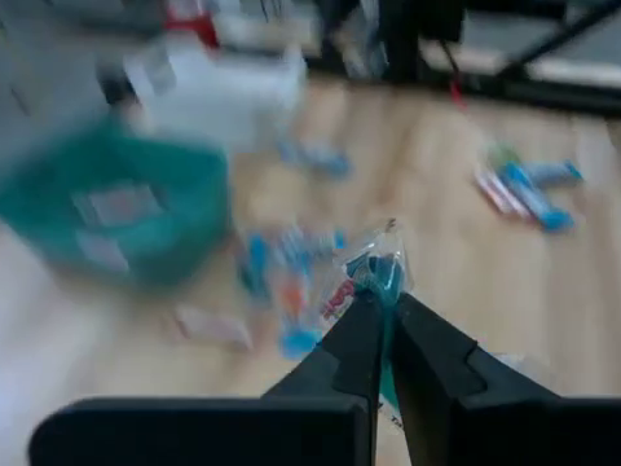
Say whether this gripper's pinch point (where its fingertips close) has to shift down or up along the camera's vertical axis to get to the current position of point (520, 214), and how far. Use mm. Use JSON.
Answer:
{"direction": "up", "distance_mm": 40}

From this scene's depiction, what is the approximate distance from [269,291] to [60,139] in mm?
275

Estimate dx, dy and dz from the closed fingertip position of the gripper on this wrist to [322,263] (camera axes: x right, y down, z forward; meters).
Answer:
(-0.007, 0.009, 0.295)

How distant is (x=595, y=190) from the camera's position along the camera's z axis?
0.452 m

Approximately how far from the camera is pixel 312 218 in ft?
1.471

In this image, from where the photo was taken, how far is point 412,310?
0.300 feet

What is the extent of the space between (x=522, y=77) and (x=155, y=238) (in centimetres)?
57.2

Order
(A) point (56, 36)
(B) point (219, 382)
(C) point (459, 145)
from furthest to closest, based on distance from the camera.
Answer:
1. (A) point (56, 36)
2. (C) point (459, 145)
3. (B) point (219, 382)

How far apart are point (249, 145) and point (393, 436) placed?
0.378 m

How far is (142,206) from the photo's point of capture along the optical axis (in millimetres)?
467

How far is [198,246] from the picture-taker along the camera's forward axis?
0.387 metres

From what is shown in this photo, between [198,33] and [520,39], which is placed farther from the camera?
[520,39]

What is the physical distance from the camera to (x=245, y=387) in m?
0.322

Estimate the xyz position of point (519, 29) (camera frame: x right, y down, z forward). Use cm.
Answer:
(42.6, -41.7, 82.0)

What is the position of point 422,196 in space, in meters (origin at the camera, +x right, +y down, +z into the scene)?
(0.126, -0.041, 0.462)

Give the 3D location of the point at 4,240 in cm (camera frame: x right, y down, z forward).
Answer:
(-30.9, 0.7, 44.9)

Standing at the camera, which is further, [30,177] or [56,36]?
[56,36]

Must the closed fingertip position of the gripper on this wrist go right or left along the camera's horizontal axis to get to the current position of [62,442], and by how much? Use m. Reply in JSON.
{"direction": "left", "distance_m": 0.041}

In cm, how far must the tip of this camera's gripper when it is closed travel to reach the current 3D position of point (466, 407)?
5.5

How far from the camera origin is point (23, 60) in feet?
9.176

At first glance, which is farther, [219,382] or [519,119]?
[519,119]

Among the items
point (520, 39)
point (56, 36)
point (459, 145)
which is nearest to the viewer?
point (459, 145)

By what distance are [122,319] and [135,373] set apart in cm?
5.6

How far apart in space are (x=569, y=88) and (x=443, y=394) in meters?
0.683

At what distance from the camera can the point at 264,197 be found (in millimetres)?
477

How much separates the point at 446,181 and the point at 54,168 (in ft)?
1.382

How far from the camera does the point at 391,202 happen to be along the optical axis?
1.503ft
